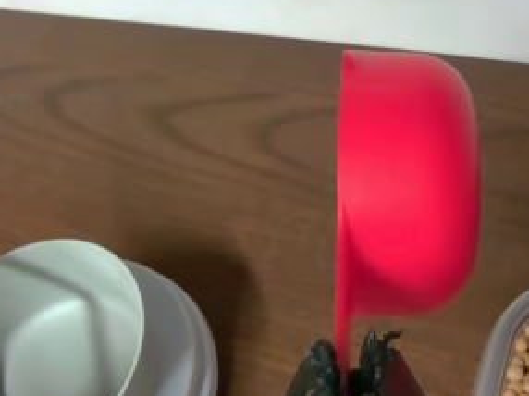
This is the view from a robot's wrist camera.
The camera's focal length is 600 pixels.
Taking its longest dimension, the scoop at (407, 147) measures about 4.7 centimetres.
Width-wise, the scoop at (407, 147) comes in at 2.3 centimetres.
